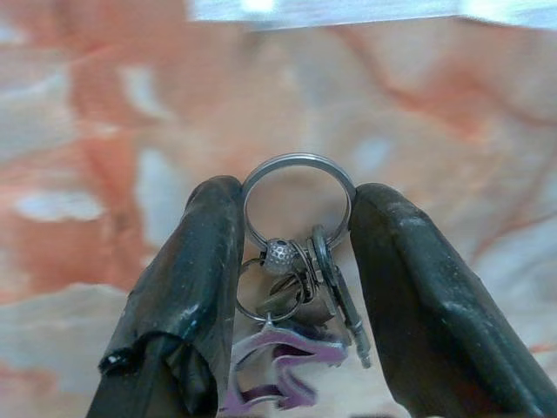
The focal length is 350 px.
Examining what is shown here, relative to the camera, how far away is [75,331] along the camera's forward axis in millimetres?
131

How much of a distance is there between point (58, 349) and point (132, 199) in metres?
0.074

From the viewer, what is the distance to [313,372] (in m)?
0.141

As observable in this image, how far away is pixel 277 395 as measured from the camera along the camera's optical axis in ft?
0.422

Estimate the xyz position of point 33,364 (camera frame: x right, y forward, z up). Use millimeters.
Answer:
(-95, 137, -63)

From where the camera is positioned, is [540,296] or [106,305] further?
[540,296]

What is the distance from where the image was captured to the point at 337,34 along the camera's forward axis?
92 mm

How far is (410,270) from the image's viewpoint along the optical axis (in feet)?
0.205

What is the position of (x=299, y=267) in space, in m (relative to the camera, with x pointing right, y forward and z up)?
(0.006, 0.105, -0.019)

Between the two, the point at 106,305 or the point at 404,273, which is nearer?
the point at 404,273

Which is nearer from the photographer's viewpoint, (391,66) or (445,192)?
(391,66)

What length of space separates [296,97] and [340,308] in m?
0.065

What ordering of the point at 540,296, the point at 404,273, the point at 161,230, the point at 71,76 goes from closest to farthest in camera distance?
the point at 404,273 → the point at 71,76 → the point at 161,230 → the point at 540,296

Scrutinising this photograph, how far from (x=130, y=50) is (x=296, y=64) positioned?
0.138 feet

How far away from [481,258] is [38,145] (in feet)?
0.517

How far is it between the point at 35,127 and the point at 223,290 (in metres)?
0.074

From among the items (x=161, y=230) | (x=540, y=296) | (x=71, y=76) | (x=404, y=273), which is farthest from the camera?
(x=540, y=296)

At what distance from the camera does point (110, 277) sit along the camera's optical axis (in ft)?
0.397

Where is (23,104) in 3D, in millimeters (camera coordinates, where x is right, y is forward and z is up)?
(-66, 91, 25)

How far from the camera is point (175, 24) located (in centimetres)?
8.5

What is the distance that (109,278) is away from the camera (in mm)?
121

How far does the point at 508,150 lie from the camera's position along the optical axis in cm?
11.6
